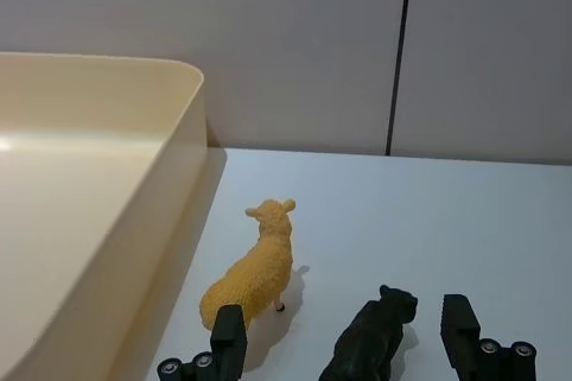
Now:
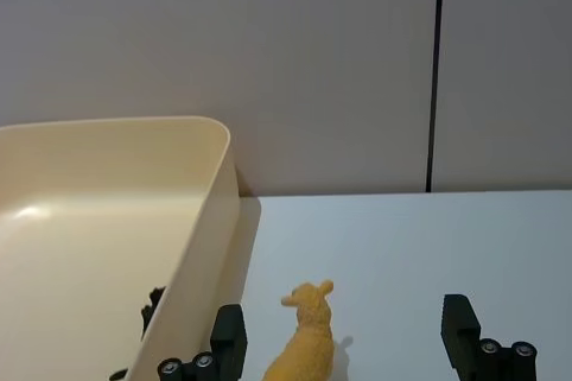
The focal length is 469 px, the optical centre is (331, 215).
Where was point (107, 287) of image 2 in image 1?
[66, 215]
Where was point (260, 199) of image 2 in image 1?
[226, 151]
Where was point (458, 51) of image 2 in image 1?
[423, 17]
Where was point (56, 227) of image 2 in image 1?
[14, 159]
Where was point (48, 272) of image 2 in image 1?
[3, 198]
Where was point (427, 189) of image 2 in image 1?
[387, 152]
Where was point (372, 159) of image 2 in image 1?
[336, 118]
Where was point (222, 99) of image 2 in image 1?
[196, 44]
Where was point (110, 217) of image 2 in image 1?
[72, 154]
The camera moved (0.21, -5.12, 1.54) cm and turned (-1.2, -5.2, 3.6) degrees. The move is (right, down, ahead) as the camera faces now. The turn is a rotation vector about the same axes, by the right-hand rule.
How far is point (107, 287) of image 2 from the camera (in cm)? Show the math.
In image 1: (66, 215)
Lens distortion: small
With the camera's turn undone = (66, 215) rotated by (1.2, 5.2, -3.6) degrees = (120, 220)
Parallax in y = 220 - 287 = -67 px
Pixels from centre = 220 - 215 = 5 px
Depth = (focal length * move down - pixels from centre * move ahead) / parallax = (469 * (-5.12) - 5 * 1.54) / (-67) = (-2401.28 - 7.7) / (-67) = -2408.98 / (-67) = 36.0 cm
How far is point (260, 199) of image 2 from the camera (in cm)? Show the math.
In image 1: (226, 151)
Lens distortion: small
With the camera's turn undone = (226, 151) rotated by (1.2, 5.2, -3.6) degrees = (266, 147)
Parallax in y = 147 - 199 = -52 px
Pixels from centre = 147 - 215 = -68 px
Depth = (focal length * move down - pixels from centre * move ahead) / parallax = (469 * (-5.12) - (-68) * 1.54) / (-52) = (-2401.28 - (-104.72)) / (-52) = -2296.56 / (-52) = 44.2 cm
